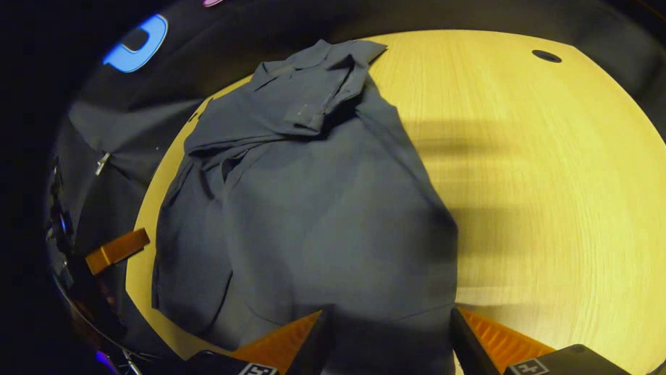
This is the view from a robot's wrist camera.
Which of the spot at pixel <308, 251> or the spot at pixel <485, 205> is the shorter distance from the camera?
The spot at pixel <485, 205>
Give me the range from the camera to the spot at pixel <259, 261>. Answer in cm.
About 18.9cm
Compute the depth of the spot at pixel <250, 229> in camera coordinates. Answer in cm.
About 21.0cm
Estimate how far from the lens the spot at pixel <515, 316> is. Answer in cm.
About 9.5cm
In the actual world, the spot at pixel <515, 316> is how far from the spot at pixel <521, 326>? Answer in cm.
About 1.1cm
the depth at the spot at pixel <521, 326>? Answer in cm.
About 8.8cm
